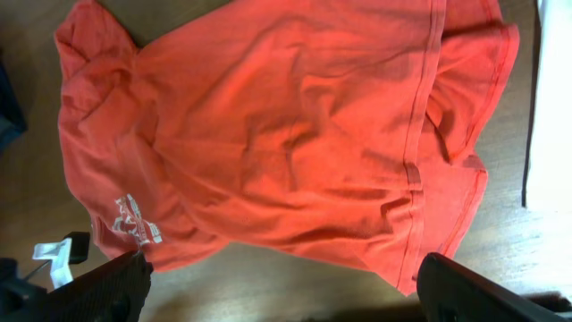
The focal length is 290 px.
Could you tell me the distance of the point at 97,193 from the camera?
0.514m

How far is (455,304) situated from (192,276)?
491 millimetres

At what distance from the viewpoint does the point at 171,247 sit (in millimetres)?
476

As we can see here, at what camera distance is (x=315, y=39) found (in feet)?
1.207

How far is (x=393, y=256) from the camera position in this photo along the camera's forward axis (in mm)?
374

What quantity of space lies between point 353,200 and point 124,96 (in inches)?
15.26

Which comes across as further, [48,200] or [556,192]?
[48,200]

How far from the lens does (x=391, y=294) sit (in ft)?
1.275

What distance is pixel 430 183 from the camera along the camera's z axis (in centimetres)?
34.8

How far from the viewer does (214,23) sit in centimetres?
40.8

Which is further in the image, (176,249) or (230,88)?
(176,249)

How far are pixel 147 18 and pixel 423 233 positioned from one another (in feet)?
1.646

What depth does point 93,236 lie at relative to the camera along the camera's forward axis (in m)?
0.536

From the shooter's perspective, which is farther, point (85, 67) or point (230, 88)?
point (85, 67)

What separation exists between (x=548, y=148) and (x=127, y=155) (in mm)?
563

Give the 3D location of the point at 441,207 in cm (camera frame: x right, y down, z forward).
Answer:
(19.2, 5.8, 35.1)

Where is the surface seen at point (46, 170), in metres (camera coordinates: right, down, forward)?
(-0.476, 0.020, 0.575)

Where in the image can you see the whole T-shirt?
(286, 134)
